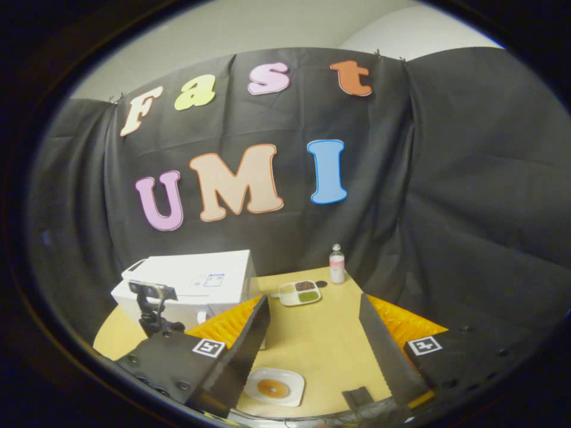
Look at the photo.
1. What's the distance to the surface at (x=345, y=94) from the camera position (m)?
Approximately 0.676 m
2. How far does the surface at (x=166, y=266) lie from the point of view of this shot (m)?
Approximately 0.522 m
3. Give me the difference in range between the surface at (x=245, y=146) and the surface at (x=229, y=306), the first being farther. [m]
Approximately 0.366 m
4. From this vantage point, how far off is the surface at (x=304, y=157) (m)?
Approximately 0.729 m
5. Work out how far the surface at (x=345, y=94) is from the surface at (x=245, y=146). [m]
Approximately 0.528 m
6. what is distance between the surface at (x=361, y=131) and the surface at (x=166, y=266)
[m]
Approximately 0.970 m
